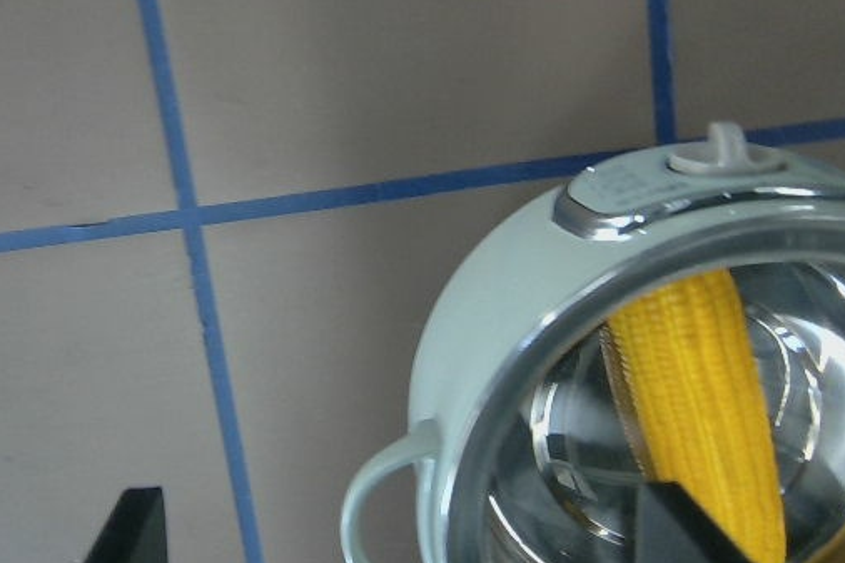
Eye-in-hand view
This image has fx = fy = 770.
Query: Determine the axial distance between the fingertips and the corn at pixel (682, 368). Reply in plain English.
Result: 0.140 m or so.
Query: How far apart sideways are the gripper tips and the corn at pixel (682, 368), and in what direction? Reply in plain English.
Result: Close to 0.123 m right.
